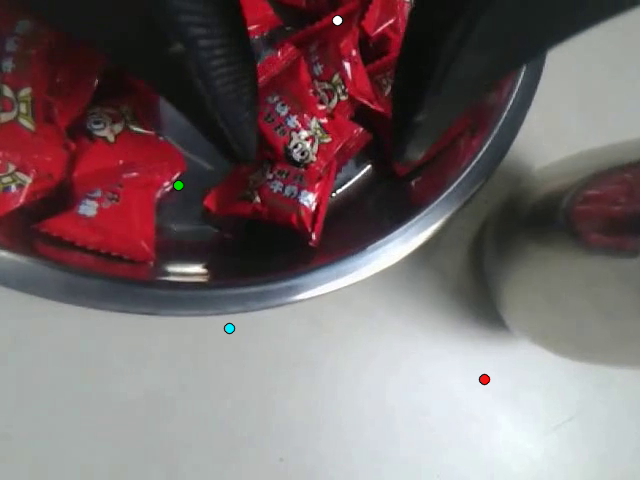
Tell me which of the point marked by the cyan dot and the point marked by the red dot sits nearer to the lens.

The point marked by the cyan dot

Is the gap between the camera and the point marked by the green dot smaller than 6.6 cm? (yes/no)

No

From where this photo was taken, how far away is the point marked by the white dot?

15.9 cm

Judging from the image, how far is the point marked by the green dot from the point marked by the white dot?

7.3 cm

